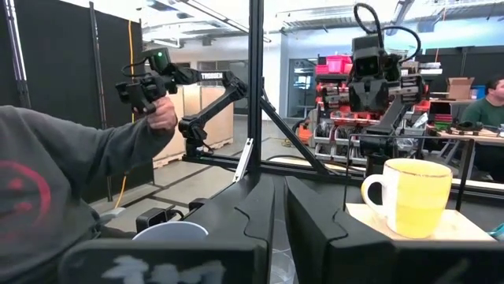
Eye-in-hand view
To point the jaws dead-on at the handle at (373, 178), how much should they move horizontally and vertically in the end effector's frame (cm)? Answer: right by 17.5 centimetres and down by 13.4 centimetres
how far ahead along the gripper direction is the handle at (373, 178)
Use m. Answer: approximately 0.254 metres
